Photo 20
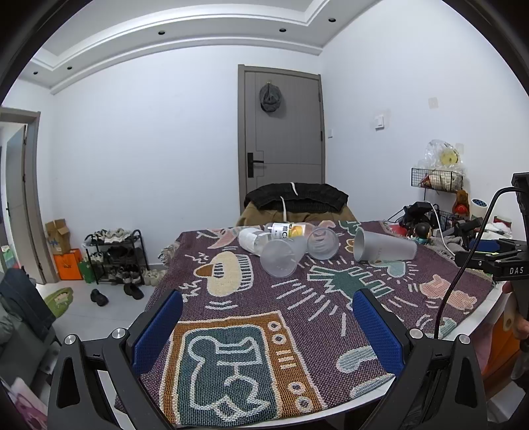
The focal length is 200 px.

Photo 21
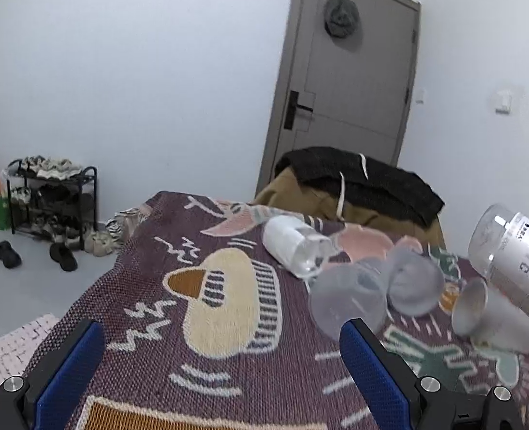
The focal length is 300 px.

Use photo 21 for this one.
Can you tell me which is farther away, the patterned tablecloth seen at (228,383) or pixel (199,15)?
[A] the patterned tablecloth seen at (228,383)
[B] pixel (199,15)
B

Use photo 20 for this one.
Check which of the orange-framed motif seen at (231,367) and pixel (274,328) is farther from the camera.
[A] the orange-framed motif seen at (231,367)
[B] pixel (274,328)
B

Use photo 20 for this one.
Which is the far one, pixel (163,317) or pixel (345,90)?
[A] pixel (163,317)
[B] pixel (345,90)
B

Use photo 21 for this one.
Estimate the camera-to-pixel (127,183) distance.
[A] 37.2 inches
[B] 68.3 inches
B

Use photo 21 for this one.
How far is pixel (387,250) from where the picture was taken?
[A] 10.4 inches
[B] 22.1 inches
B

